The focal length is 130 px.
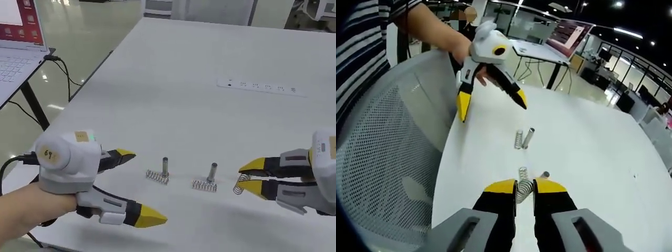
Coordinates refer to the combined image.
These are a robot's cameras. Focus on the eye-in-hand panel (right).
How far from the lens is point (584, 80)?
3.846m

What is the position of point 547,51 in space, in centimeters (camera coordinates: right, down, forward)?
(22.3, -40.6, 59.7)

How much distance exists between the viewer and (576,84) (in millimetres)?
3279

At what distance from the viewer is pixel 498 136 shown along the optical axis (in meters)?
0.312

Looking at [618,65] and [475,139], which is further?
[618,65]

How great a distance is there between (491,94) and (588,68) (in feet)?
15.926

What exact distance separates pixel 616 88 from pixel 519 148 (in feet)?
17.627

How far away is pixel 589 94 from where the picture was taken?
9.704ft

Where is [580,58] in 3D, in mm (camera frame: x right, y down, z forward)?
(2679, -2428, 3619)

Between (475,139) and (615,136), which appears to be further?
(615,136)

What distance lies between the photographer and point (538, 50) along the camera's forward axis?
0.572 metres

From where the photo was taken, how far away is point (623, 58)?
288.3cm

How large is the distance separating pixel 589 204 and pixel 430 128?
1.306 ft

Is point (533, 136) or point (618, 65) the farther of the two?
point (618, 65)

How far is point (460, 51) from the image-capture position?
245 mm

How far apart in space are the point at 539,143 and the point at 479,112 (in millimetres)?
183

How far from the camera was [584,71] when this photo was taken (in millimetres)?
3753
